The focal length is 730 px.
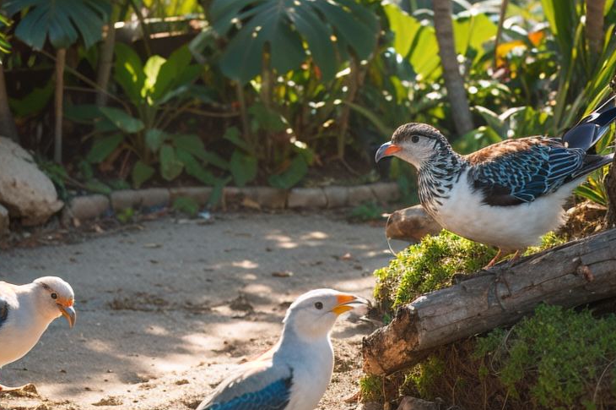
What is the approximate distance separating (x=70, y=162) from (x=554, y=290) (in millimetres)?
6788

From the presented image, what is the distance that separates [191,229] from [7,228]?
1877 mm

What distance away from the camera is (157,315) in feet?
19.1

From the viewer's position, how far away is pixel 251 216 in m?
8.61

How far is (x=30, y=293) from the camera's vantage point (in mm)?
4251

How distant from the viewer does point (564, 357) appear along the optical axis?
3.21 m

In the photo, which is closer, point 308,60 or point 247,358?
point 247,358

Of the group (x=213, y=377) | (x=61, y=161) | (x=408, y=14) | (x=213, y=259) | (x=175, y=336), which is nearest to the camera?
(x=213, y=377)

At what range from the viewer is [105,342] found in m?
5.28

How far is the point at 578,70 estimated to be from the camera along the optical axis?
7647 millimetres

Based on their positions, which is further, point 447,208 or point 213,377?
point 213,377

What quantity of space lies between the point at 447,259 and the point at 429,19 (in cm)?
694

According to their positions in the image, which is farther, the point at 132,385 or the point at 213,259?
the point at 213,259

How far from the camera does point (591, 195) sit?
4850mm

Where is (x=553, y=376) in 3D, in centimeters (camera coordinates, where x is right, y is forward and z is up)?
(107, 317, -75)

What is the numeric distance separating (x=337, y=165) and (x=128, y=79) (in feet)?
9.36

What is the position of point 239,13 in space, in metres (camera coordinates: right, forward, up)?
(-0.81, 8.74, 2.25)

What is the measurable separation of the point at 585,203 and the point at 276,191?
4.56 meters

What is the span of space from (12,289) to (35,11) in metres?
4.33

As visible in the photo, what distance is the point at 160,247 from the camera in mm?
7478

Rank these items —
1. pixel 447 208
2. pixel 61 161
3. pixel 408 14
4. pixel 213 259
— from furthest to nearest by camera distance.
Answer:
pixel 408 14 > pixel 61 161 > pixel 213 259 > pixel 447 208

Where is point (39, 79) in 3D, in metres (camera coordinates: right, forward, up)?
(-3.31, 9.12, 1.53)

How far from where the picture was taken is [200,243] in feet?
25.0
